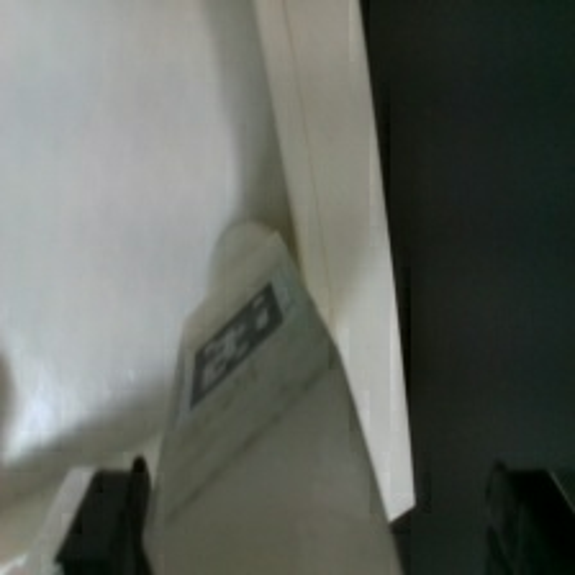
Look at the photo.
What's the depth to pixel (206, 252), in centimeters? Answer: 14.6 cm
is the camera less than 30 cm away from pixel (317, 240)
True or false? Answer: true
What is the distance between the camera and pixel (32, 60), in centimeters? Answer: 12.8 cm
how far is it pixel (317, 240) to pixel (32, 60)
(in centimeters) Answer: 9.6 cm
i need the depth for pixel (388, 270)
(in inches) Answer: 5.0 in
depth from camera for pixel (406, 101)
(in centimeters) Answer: 14.8 cm
